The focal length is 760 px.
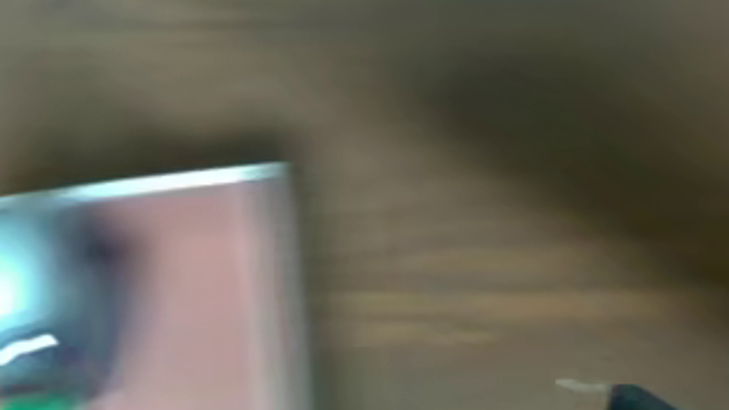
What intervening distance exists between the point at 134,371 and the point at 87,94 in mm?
177

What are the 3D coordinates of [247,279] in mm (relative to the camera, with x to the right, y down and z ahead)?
(-66, 41, 417)

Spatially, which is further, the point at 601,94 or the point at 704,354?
the point at 601,94

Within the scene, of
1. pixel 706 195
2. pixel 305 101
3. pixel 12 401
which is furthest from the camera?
pixel 305 101

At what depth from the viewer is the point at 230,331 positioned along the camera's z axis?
1.344 ft

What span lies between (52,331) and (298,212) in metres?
0.16

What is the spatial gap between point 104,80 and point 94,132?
0.117 feet

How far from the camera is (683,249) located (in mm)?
411

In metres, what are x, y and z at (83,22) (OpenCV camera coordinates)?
(-0.186, -0.121, 0.478)

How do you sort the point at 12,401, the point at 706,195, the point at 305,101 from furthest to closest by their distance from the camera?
1. the point at 305,101
2. the point at 706,195
3. the point at 12,401

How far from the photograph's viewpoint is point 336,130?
1.453 ft

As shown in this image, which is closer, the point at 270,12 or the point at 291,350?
the point at 291,350

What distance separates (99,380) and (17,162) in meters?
0.15

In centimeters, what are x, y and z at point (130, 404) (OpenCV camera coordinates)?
(-12.6, 10.7, 40.0)

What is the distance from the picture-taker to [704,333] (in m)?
0.40

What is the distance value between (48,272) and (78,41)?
0.722 ft

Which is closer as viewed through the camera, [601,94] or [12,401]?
[12,401]

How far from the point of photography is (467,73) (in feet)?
1.47

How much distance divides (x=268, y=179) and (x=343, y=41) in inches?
3.88

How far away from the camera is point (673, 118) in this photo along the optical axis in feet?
1.42

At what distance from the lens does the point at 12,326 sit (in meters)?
0.30

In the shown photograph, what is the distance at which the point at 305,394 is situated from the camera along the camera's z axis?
1.302 ft

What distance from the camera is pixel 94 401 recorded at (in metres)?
0.40
